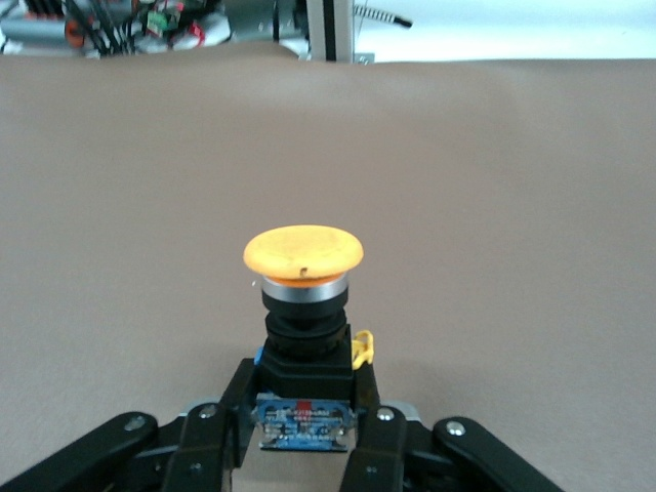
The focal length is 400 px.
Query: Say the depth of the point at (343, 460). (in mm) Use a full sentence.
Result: From the lens, the point at (343, 460) is about 174mm away.
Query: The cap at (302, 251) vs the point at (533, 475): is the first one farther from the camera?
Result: yes
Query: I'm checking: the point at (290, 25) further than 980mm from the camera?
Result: no
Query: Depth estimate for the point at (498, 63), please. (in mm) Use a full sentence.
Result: The z-distance from the camera to the point at (498, 63) is 379mm.
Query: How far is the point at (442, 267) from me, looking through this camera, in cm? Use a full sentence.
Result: The point at (442, 267) lies at roughly 23.7cm from the camera.
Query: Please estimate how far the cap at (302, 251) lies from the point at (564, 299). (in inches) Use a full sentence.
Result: The actual distance between the cap at (302, 251) and the point at (564, 299) is close to 6.8in.
